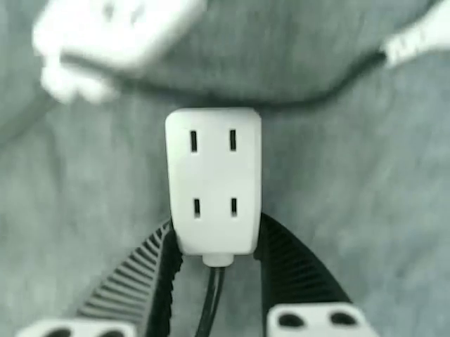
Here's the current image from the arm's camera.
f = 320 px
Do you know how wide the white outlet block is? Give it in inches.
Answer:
Best guess: 1.2 inches.
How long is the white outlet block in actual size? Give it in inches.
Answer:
Roughly 1.9 inches at its longest.
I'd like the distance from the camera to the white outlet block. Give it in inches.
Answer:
About 4.0 inches from the camera.
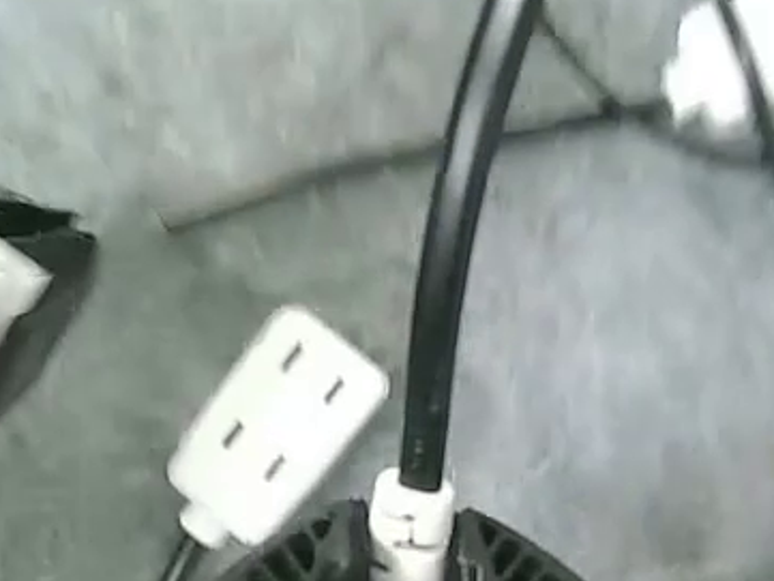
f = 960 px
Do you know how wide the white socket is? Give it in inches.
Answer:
Best guess: 1.2 inches.
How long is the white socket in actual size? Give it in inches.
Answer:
Roughly 2.3 inches at its longest.
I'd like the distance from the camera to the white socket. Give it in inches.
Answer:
About 8.6 inches from the camera.
